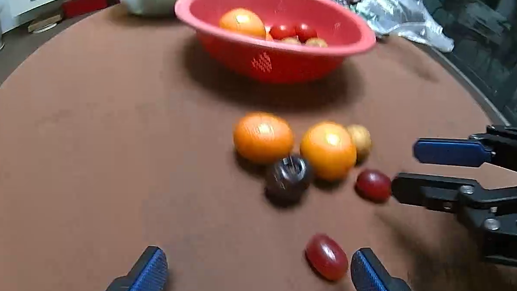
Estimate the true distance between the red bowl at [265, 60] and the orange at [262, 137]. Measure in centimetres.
7.8

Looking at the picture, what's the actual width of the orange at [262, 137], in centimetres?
3.7

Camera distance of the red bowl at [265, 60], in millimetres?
194

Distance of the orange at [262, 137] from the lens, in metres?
0.155

